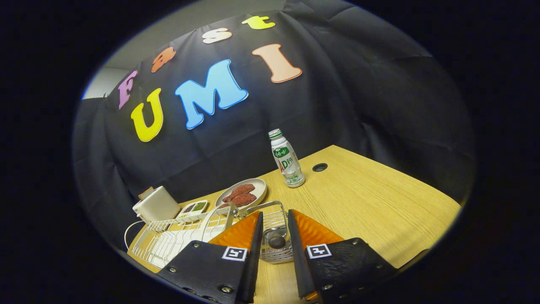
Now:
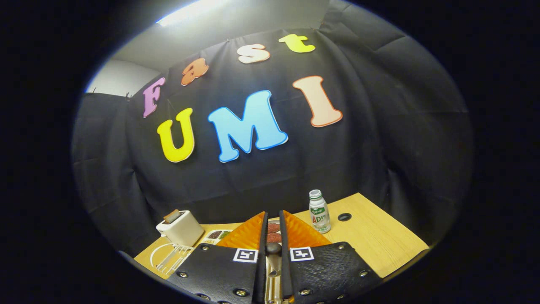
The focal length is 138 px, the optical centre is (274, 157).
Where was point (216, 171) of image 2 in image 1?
[185, 141]
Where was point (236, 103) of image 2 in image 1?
[200, 75]
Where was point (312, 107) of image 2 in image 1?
[271, 67]
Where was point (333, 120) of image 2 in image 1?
[293, 76]
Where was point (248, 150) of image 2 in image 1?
[211, 112]
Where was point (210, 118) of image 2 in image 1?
[176, 92]
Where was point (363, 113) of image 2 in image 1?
[325, 69]
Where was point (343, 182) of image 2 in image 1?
[313, 132]
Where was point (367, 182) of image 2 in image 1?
[342, 135]
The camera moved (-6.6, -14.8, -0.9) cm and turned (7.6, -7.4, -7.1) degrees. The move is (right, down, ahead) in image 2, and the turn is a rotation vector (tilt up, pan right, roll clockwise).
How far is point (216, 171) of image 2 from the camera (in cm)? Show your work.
Match in image 1: (185, 141)
Lens distortion: too large to triangulate
Estimated depth ≈ 66.7 cm
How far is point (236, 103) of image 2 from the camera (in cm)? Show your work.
Match in image 1: (200, 75)
Lens distortion: too large to triangulate
Estimated depth ≈ 64.4 cm
